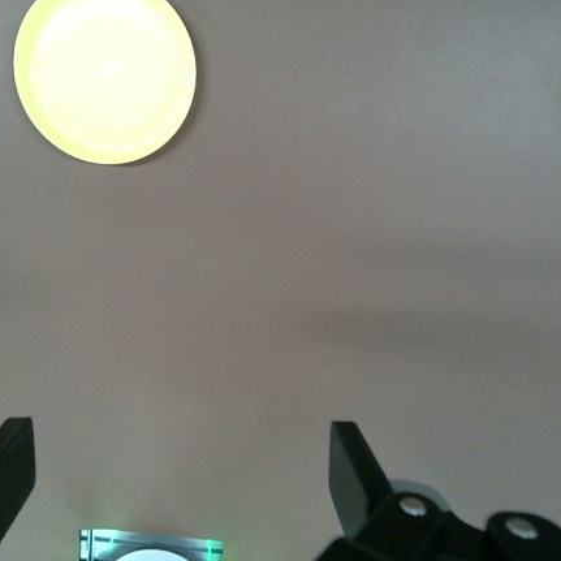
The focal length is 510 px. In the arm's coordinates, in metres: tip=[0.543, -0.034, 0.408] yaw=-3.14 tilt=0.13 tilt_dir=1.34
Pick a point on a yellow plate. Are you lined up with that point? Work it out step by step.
Yellow plate: pixel (106, 67)
Going straight down, the gripper lands at: (217, 217)
Gap right in the image ≈ -0.114 m
Gap up in the image ≈ 0.159 m
Image right, in the arm's axes = (cos(yaw), sin(yaw)) = (cos(-3.14), sin(-3.14)) = (-1.000, -0.002)
Image up, in the arm's axes = (-sin(yaw), cos(yaw)) = (0.002, -1.000)
Move = gap right · image right + gap up · image up = -0.114 · (-1.000, -0.002) + 0.159 · (0.002, -1.000) = (0.114, -0.159) m
New position = tip + move = (0.543, -0.034) + (0.114, -0.159) = (0.657, -0.193) m
Length of the move = √(0.114² + (-0.159)²) = 0.196 m
Lined up (within 0.02 m)? 0.196 ≥ 0.02, so no
